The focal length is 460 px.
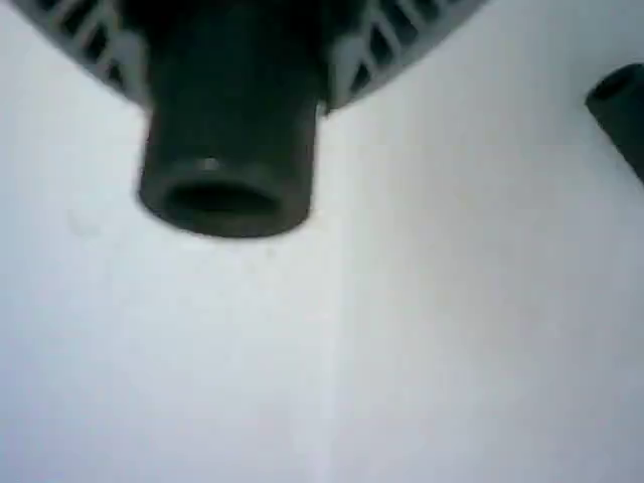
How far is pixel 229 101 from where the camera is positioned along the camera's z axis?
66mm

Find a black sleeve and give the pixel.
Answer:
(226,151)
